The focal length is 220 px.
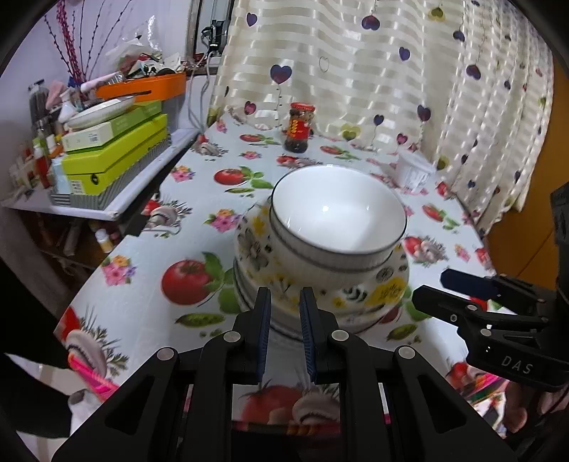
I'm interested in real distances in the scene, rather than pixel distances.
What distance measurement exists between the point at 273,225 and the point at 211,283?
0.132 m

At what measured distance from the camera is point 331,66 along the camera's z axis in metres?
0.496

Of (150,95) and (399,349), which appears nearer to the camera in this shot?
(399,349)

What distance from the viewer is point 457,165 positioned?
0.645 m

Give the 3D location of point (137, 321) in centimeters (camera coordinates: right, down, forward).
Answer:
(-16.6, 9.5, 19.6)

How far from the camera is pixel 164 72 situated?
40.9 centimetres

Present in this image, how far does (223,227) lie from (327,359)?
28.2 cm

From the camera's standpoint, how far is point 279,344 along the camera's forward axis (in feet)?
0.673

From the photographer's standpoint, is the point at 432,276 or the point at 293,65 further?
the point at 293,65

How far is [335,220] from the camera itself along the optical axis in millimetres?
223

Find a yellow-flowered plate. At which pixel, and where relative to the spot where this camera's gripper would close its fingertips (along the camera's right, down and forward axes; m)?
(384, 288), offset (0.099, 0.014, 0.062)

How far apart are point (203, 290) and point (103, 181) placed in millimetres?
305

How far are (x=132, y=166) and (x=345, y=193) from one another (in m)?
0.443

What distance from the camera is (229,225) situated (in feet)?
1.078

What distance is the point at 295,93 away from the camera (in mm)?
569

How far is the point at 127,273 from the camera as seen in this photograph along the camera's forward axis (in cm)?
23.5

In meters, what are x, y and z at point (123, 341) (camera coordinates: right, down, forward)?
(-0.174, 0.112, 0.171)

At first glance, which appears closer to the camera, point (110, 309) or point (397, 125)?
point (110, 309)
